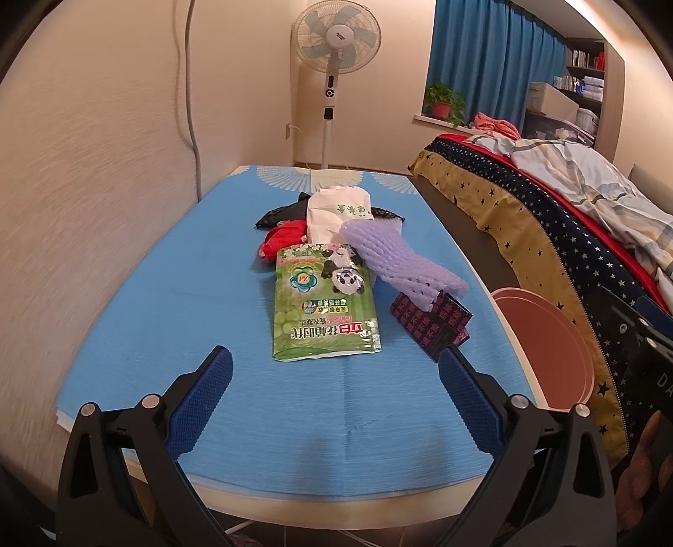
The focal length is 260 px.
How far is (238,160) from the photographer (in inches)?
23.94

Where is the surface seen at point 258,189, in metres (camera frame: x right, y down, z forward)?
(-0.164, -0.179, 0.505)

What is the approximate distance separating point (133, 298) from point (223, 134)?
0.42 m

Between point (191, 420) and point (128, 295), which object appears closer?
point (191, 420)

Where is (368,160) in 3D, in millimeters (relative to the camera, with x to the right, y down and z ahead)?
(203, -735, 1548)

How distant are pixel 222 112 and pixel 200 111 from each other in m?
0.10

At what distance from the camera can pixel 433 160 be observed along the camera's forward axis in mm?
1037

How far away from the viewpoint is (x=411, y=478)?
13.8cm

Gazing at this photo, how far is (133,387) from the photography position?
0.16 m

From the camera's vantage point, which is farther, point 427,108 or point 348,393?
point 427,108

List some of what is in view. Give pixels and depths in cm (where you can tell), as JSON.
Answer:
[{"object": "blue-covered table", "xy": [210, 295], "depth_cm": 26.1}, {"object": "purple foam net", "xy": [400, 261]}, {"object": "pink bin", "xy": [543, 345], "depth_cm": 36.8}, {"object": "white paper bag", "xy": [337, 215], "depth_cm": 30.9}, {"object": "wall cable", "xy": [189, 105]}, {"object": "green panda pouch", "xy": [324, 307], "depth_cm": 24.7}]

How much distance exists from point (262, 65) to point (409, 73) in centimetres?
104.5

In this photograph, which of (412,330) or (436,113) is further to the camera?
(436,113)

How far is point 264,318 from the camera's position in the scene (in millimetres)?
246

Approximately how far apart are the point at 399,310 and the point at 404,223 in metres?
0.23

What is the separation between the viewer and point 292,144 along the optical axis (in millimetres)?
1415

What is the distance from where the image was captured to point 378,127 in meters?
1.41

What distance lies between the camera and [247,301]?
0.26 metres
